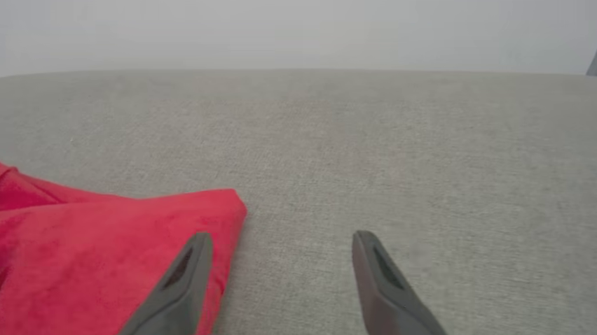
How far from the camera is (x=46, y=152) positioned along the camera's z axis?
328mm

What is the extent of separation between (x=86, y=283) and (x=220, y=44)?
53.6cm

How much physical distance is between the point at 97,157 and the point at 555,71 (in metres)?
0.653

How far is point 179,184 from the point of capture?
0.876ft

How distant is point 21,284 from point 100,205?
0.190ft

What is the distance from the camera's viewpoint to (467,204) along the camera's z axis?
0.755 ft

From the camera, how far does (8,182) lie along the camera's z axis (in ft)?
0.723

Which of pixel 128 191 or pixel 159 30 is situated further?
pixel 159 30

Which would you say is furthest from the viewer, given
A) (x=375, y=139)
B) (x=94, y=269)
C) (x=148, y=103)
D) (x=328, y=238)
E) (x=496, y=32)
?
(x=496, y=32)

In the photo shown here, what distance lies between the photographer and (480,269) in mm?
196

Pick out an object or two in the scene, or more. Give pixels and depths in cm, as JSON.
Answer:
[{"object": "garment", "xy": [37, 280], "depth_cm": 15.7}]

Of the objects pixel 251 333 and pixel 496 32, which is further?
pixel 496 32

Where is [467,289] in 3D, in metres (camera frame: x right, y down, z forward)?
(0.090, 0.066, 0.188)

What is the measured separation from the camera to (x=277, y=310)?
188 millimetres

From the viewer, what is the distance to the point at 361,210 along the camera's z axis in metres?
0.232

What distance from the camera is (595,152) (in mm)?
262

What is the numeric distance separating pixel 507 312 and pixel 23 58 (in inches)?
36.91

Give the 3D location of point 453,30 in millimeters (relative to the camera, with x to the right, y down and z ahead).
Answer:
(234, -208, 547)
